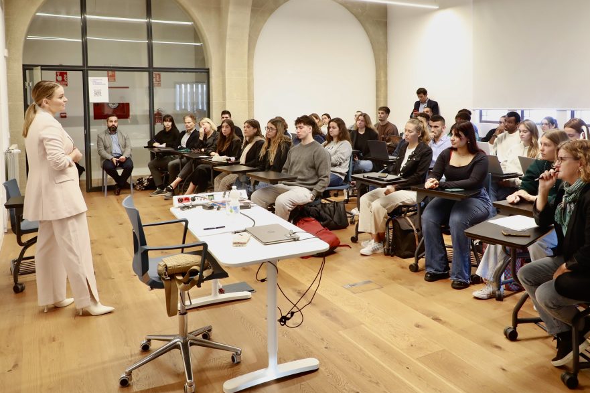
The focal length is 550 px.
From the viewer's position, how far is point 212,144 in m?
8.61

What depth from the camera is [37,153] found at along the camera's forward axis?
3.59m

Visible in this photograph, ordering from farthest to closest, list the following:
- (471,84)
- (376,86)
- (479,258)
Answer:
(376,86), (471,84), (479,258)

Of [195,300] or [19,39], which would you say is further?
[19,39]

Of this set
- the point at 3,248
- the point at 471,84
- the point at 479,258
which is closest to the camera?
the point at 479,258

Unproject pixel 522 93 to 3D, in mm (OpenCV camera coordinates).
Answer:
(4036, -1829, 9638)

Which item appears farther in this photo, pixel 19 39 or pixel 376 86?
pixel 376 86

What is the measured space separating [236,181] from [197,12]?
4.68 metres

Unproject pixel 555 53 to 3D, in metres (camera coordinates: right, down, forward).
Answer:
(4.34, -2.39, 9.05)

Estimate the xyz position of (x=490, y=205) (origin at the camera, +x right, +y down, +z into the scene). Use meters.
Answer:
(1.61, 0.07, 4.51)

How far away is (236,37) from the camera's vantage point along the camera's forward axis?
10659mm

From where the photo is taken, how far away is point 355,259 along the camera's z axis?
5.17 meters

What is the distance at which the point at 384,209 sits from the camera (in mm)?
5254

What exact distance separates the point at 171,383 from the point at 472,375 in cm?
161

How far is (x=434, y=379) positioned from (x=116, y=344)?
193 cm

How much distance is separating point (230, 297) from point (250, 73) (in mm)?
7796

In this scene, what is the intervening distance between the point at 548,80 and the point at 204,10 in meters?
6.42

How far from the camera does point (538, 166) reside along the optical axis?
13.4 ft

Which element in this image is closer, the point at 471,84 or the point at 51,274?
the point at 51,274

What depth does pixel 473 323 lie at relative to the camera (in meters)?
3.62

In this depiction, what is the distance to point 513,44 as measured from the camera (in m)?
9.76

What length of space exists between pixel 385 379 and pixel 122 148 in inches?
299

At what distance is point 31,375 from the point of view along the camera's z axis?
10.0ft
